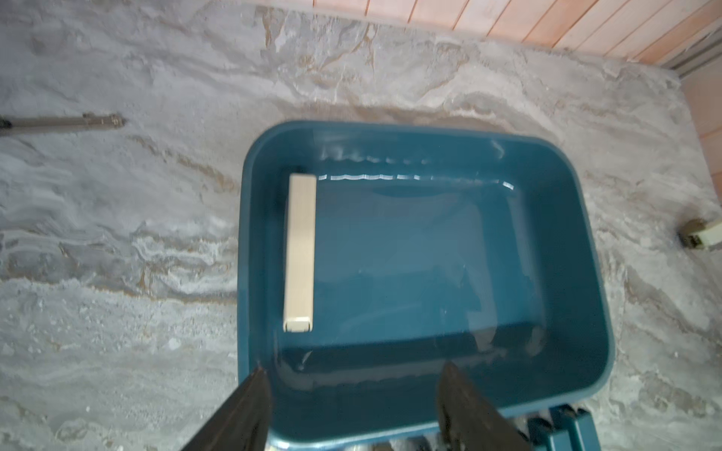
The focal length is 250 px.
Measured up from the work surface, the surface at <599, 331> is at 7cm.
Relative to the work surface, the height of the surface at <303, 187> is 4cm.
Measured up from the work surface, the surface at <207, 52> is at 0cm.
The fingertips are 18cm off the work surface.
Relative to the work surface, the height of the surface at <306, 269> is 4cm.
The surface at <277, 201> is 2cm above the work surface.
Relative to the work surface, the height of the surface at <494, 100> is 0cm.
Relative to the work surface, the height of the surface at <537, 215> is 3cm.
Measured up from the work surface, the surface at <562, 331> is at 3cm.
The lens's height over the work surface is 28cm.
